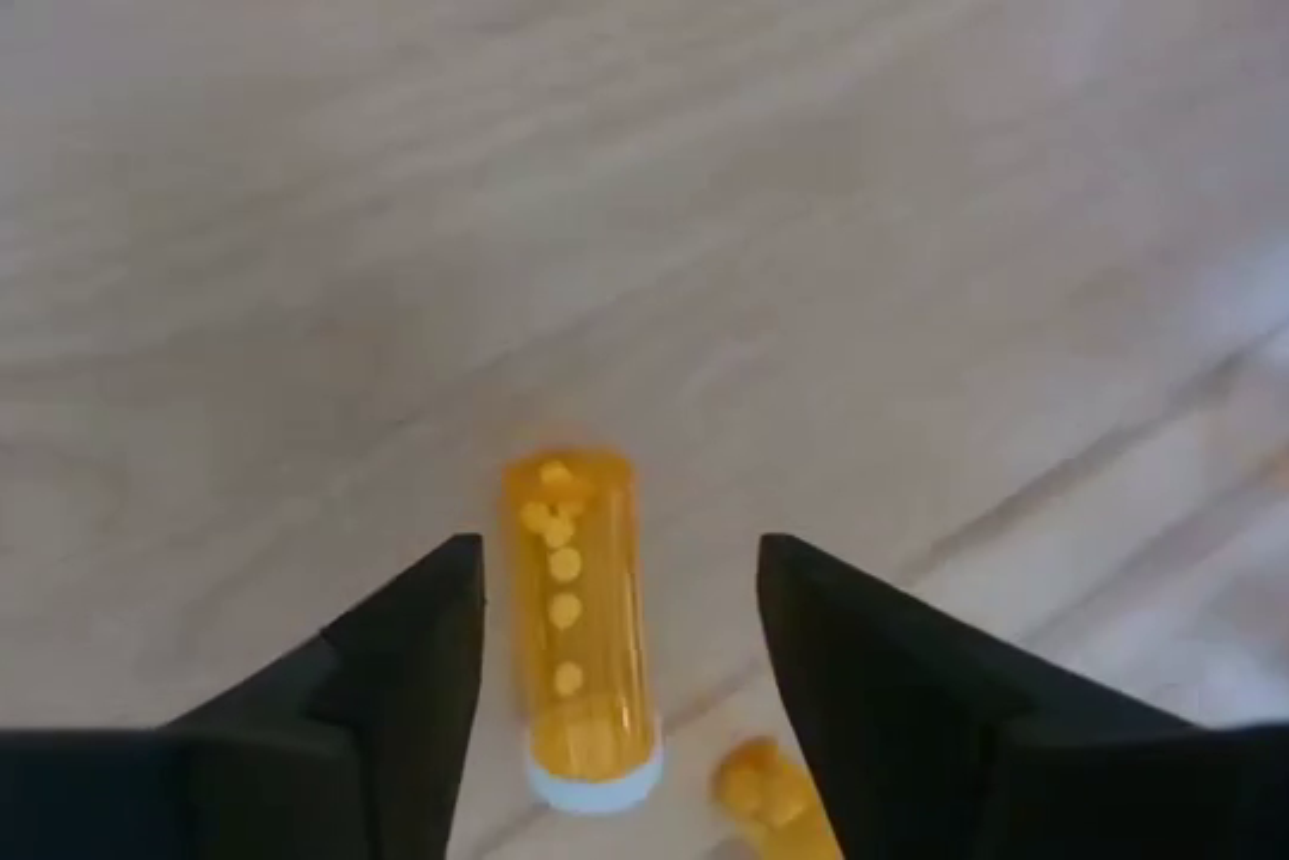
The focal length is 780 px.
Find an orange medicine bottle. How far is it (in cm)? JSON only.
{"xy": [578, 627], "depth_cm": 13.7}
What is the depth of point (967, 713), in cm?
6.0
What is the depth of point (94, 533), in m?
0.12
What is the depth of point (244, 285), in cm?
11.3
